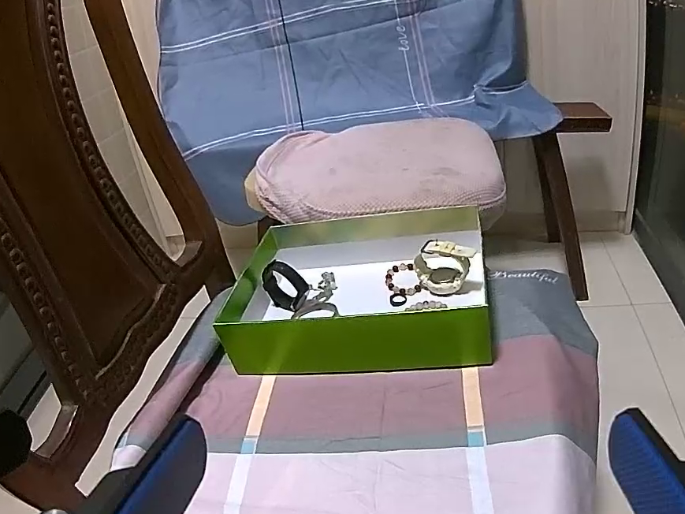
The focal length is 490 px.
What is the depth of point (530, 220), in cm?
144.3
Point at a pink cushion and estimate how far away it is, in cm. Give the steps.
Pixel: (415, 163)
Edges: (254, 175), (499, 163)
Size in the image = √((499 − 254)² + (175 − 163)²) = 245 px
Physical size ≈ 38.7 cm
Distance from the camera = focal length × physical size / size in the image = 490 × 38.7 / 245 = 77.4 cm
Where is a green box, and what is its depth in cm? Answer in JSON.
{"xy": [380, 340], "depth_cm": 45.5}
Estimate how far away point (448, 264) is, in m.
0.581
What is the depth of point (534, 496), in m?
0.342
